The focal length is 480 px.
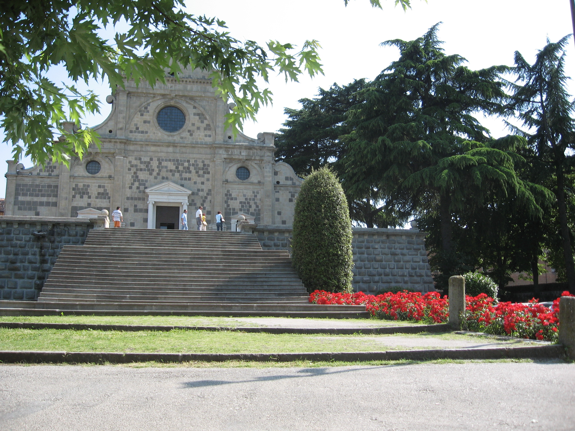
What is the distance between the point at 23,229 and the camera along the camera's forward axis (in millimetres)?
17734

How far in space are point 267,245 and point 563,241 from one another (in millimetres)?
15056

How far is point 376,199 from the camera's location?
26.5 metres

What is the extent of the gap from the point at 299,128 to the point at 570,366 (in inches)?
1237

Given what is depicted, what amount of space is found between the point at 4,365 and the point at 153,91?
24635mm

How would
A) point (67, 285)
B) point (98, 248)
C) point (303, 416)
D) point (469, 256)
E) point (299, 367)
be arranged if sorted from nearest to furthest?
point (303, 416)
point (299, 367)
point (67, 285)
point (98, 248)
point (469, 256)

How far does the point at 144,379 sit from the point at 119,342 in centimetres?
209

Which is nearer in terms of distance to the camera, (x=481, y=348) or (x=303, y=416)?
(x=303, y=416)

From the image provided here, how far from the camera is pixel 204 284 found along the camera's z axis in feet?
49.6

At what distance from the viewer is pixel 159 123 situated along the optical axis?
28.6 meters

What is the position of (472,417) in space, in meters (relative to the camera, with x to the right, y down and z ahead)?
(1.53, 1.66, 3.98)

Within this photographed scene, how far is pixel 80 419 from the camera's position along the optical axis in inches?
157

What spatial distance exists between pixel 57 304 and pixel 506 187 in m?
19.0

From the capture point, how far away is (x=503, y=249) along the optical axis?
26.6 m

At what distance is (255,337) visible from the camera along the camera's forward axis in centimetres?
795

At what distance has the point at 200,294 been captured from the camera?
14.4 metres

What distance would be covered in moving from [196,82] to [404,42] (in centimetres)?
1215

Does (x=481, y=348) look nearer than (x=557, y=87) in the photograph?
Yes

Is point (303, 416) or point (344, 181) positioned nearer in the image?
point (303, 416)

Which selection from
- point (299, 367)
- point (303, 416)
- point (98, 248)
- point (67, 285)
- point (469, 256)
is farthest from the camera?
point (469, 256)

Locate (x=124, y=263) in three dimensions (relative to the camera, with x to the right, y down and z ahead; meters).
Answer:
(-5.47, 1.62, 16.19)

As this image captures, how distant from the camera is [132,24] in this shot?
488 cm

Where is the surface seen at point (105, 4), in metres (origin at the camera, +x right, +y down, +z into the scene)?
(-1.71, -1.98, 4.53)
